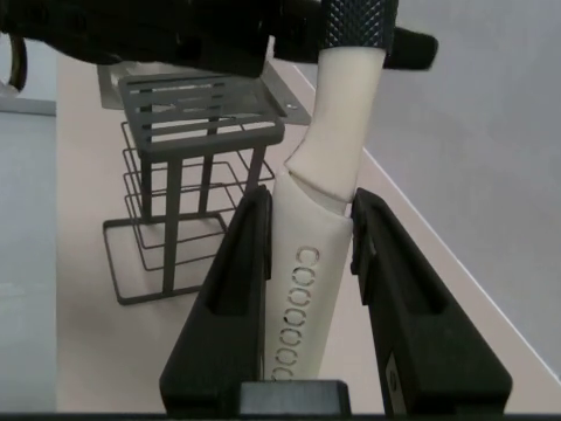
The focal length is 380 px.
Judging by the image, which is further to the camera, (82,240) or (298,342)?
(82,240)

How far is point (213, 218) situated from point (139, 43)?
1.122 feet

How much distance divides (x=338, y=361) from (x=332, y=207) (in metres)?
0.32

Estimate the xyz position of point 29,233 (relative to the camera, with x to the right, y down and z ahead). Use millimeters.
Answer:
(-828, 75, 1261)

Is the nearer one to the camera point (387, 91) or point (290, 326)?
point (290, 326)

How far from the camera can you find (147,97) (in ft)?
0.96

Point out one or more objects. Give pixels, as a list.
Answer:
- black grip band (359, 23)

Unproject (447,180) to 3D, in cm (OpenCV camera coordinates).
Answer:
(28.8, -5.2, 66.0)

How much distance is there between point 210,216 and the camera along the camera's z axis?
1.561ft

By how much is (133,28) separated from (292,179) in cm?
8.6

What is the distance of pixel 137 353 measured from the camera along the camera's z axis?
342 mm

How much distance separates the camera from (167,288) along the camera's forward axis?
381 millimetres

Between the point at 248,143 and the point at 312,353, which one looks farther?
the point at 248,143

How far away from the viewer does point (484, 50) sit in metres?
0.59

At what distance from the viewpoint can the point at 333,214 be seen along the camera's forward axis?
0.11 meters

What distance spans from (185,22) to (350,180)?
0.09 metres

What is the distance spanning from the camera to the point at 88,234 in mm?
418

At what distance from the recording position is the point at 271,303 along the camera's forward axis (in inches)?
4.71
